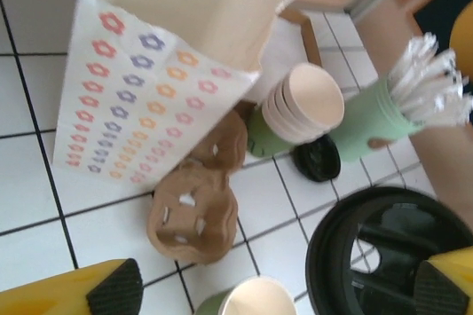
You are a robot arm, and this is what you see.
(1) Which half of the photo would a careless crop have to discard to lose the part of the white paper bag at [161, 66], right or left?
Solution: left
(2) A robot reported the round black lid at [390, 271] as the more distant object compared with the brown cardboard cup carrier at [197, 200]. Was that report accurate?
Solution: no
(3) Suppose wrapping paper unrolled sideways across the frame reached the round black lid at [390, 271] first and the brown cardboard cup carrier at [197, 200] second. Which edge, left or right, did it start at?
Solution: right
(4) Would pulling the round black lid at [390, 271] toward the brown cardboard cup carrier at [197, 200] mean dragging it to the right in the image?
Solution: no
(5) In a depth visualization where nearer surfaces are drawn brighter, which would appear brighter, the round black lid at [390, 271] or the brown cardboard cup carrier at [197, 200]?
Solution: the round black lid
